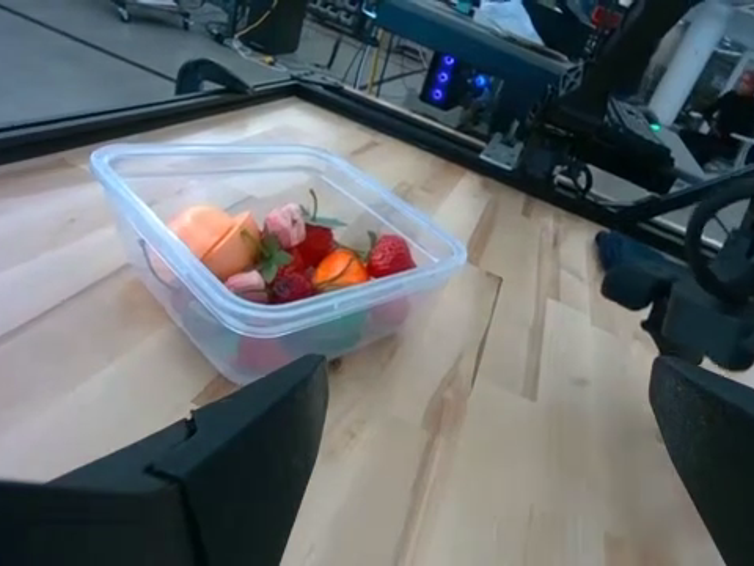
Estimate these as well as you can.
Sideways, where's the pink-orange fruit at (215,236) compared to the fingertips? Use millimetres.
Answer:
Approximately 148 millimetres left.
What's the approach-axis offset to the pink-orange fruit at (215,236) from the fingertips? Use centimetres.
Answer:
Approx. 19.7 centimetres.
